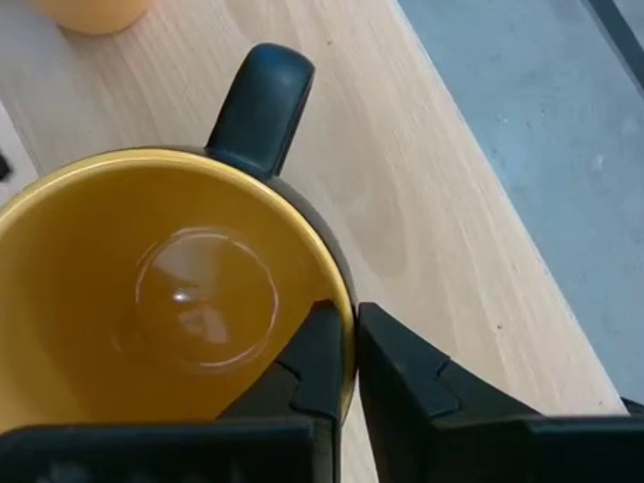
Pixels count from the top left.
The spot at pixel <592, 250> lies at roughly 48.8 in from the camera.
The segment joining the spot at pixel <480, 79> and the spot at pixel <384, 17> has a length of 45.2 in.
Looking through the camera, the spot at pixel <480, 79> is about 49.7 in away.
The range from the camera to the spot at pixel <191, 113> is 8.8 in.
